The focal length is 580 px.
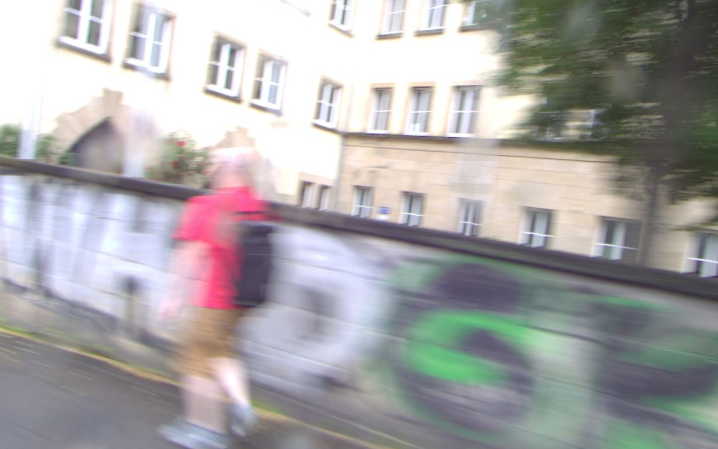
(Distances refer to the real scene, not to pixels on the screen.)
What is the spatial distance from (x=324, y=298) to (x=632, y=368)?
208cm

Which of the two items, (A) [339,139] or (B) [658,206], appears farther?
(A) [339,139]

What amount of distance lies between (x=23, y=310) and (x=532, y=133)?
5.50 metres

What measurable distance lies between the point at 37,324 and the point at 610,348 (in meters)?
5.41

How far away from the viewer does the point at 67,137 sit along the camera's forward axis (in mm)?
17348

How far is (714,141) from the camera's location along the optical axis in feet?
11.3

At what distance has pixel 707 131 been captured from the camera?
11.7 ft

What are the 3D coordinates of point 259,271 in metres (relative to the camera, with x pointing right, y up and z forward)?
(-0.56, -0.26, 3.34)

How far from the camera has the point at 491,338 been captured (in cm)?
339

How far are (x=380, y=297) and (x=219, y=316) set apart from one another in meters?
1.03

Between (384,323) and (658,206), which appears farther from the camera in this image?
(658,206)

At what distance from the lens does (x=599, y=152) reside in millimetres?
6215

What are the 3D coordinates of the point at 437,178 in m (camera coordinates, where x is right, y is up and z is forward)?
(2.90, 1.60, 21.02)

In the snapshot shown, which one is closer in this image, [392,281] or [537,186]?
[392,281]

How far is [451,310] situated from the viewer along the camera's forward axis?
3.52 meters

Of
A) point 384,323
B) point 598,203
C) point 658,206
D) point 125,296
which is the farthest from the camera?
point 598,203

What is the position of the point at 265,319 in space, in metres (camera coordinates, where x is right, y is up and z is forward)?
(-0.54, -0.53, 3.41)

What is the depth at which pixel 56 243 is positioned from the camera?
5.89 m

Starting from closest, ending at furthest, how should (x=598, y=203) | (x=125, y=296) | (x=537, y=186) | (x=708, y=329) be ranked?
1. (x=708, y=329)
2. (x=125, y=296)
3. (x=598, y=203)
4. (x=537, y=186)

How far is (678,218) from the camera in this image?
13.8 feet

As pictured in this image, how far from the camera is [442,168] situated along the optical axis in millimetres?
20920

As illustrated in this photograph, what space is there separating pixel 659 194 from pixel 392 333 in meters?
2.24

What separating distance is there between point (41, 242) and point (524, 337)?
492 centimetres
